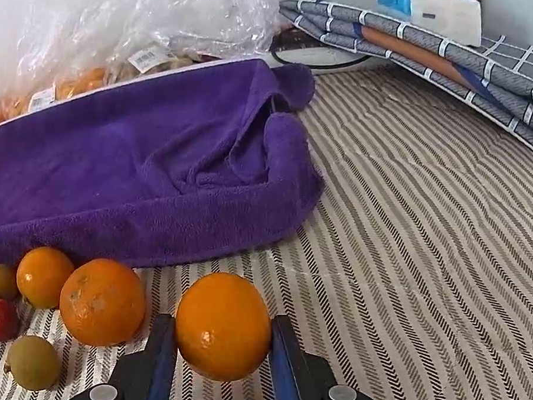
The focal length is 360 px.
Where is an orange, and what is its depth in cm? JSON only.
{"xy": [223, 322], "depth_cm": 10.4}
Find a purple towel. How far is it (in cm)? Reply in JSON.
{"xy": [193, 165], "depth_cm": 24.2}
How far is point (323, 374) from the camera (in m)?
0.08
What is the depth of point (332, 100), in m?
0.30
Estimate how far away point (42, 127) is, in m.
0.35
